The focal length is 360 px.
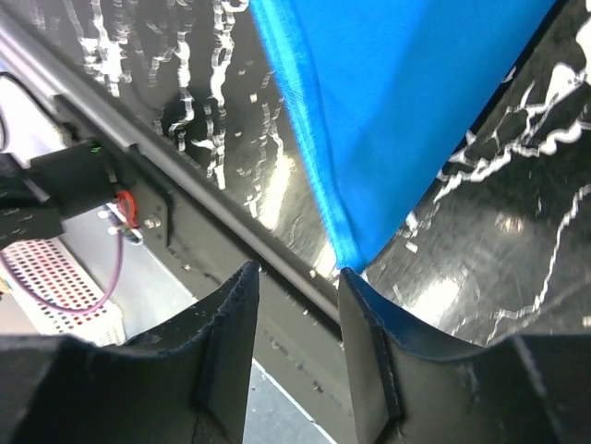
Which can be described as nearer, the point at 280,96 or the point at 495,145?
the point at 495,145

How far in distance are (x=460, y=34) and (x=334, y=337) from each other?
0.202m

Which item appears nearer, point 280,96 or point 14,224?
point 280,96

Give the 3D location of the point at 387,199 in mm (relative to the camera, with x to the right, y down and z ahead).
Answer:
(41, -12, 169)

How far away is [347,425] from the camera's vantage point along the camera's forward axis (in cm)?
29.5

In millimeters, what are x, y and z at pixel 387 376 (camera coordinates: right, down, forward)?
(16, 26, 63)

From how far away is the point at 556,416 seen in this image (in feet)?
0.094

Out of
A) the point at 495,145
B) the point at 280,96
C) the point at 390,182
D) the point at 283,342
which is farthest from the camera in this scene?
the point at 283,342

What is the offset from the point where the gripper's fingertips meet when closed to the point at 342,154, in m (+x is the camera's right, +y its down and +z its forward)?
(0.022, -0.054, 0.024)

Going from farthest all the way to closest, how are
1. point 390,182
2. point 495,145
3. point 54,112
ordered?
point 54,112 > point 390,182 > point 495,145

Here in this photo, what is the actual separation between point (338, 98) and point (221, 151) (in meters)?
0.112

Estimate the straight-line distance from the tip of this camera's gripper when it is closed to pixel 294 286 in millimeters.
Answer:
130

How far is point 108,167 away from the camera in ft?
1.140

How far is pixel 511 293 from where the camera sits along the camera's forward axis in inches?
6.28

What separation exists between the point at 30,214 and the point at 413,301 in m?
0.302

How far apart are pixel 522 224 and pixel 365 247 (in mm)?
69

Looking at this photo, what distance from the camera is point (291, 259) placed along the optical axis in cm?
26.8

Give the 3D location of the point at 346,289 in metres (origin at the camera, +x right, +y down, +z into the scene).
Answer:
(0.016, 0.021, 0.119)

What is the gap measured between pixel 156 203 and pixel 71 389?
319 mm

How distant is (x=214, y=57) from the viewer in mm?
214

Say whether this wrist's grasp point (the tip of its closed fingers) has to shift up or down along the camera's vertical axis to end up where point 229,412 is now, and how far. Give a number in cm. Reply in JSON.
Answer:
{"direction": "down", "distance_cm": 2.6}

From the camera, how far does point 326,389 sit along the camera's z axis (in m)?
0.293

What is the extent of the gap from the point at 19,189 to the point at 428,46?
1.029ft

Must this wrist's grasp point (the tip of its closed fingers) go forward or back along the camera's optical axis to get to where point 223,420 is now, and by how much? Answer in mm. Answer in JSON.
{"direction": "back", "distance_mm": 68}

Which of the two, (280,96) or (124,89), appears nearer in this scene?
(280,96)

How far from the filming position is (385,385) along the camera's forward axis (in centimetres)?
6.4

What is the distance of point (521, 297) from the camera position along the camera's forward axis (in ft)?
0.516
